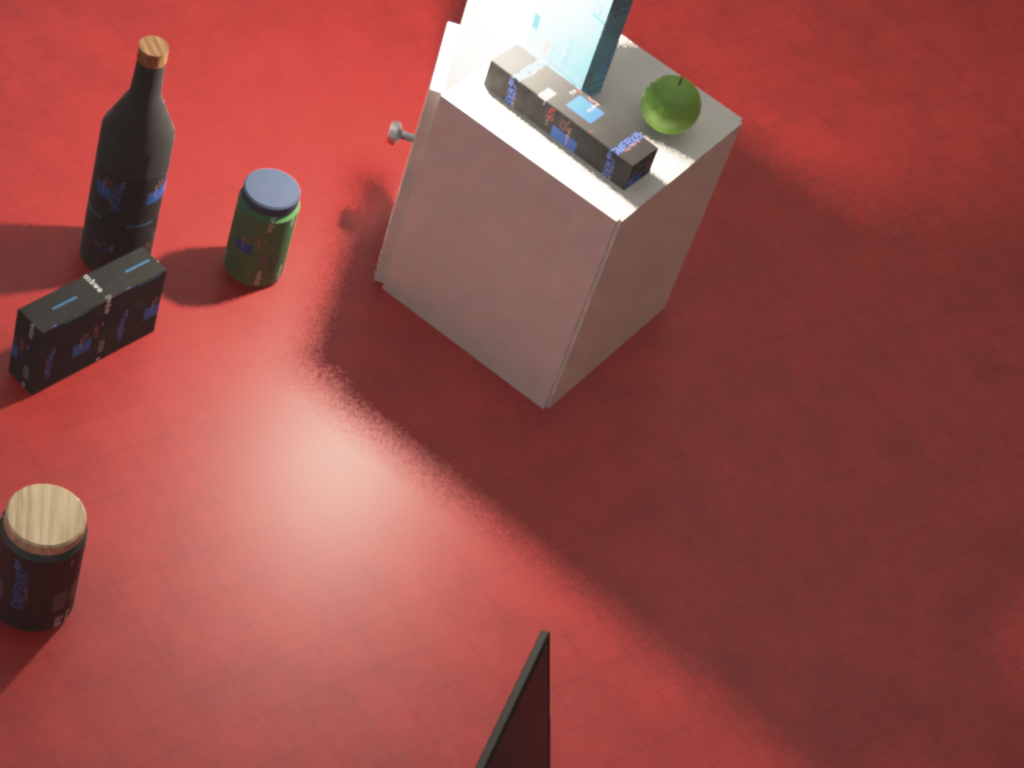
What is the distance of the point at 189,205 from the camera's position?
2847 millimetres

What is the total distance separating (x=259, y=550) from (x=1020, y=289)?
1051mm

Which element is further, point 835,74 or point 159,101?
point 835,74

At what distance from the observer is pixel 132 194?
2.65m

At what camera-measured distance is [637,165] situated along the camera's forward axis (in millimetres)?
2579

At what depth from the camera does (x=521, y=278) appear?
269.2cm

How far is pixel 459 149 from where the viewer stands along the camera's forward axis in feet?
8.69

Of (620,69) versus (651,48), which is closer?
(620,69)

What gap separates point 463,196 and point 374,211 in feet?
0.83

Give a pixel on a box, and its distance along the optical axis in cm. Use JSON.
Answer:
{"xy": [570, 116], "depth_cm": 259.7}

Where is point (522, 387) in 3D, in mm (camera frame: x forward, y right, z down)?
(2779, 11, 4)

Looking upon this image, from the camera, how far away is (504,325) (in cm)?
274.5

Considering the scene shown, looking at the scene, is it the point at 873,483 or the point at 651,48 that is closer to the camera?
the point at 873,483

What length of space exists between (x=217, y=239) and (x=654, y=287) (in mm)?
482

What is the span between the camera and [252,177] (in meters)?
2.72

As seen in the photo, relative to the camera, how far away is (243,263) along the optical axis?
276.1 cm

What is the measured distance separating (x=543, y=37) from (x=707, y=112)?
7.61 inches

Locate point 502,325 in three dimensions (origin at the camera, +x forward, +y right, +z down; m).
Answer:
(2.747, -0.010, -0.062)
